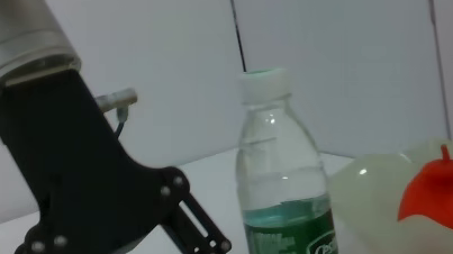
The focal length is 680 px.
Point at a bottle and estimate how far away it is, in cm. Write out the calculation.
Pixel: (284, 200)
Endpoints: (243, 213), (329, 199)
Apparent size = √((329 - 243)² + (213 - 199)²) = 87 px
Real size ≈ 5.6 cm
Depth = focal length · real size / apparent size = 680 · 5.6 / 87 = 43.8 cm
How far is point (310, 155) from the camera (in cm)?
43.1
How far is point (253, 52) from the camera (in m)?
1.006
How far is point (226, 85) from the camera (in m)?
1.021
